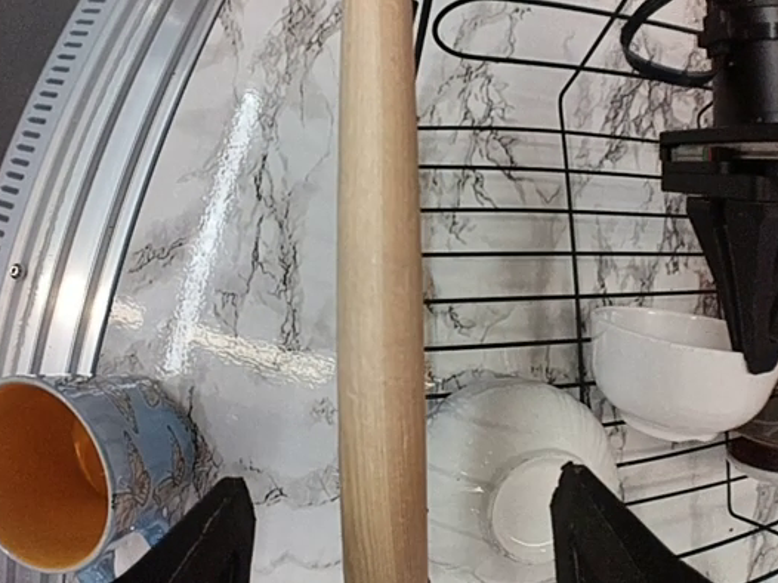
Question: With pixel x increasing to the right, is the image centre's x minus the blue patterned mug's x-coordinate positive or negative?
Answer: Positive

Question: To blur out the blue patterned mug for privacy, which half of the image can stay sharp, right or left?
Answer: Right

Question: If the image centre were the origin and the x-axis pointed right, would the white bowl at (667, 367)'s x value be negative or positive?
Answer: Positive

